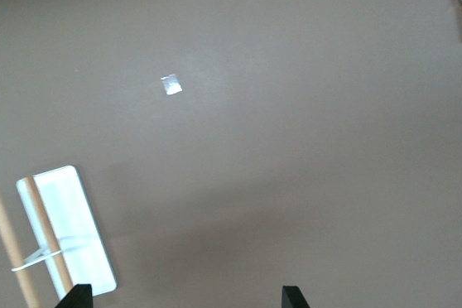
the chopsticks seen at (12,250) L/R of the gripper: Left.
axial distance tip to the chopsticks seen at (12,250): 27.0 cm.
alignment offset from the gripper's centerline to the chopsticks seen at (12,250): Left 26.2 cm, down 7.2 cm.
